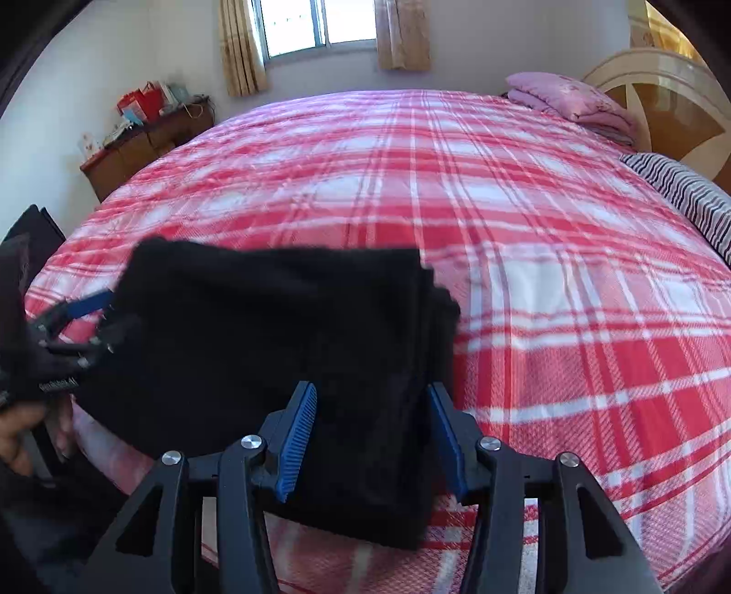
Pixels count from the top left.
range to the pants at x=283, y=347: 0.137 meters
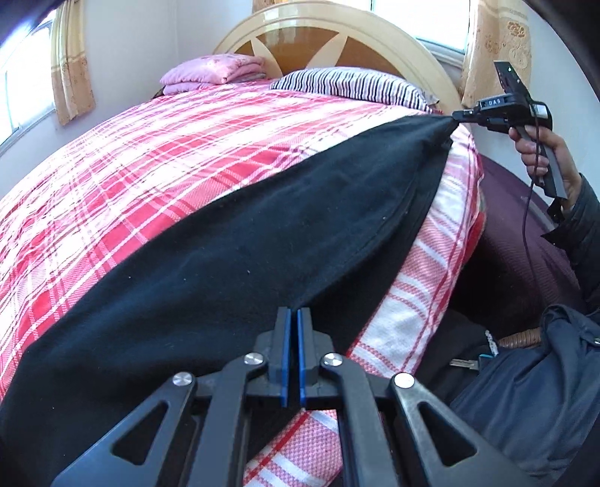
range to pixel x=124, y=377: 0.106 meters
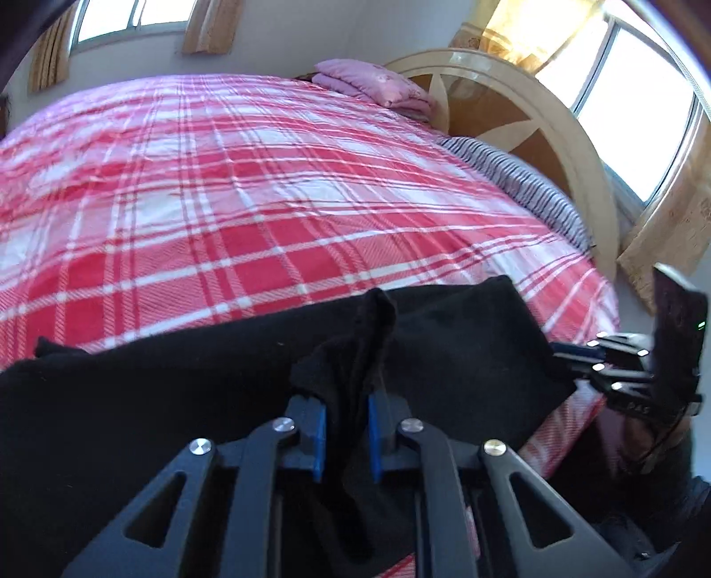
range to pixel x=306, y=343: 0.136 meters
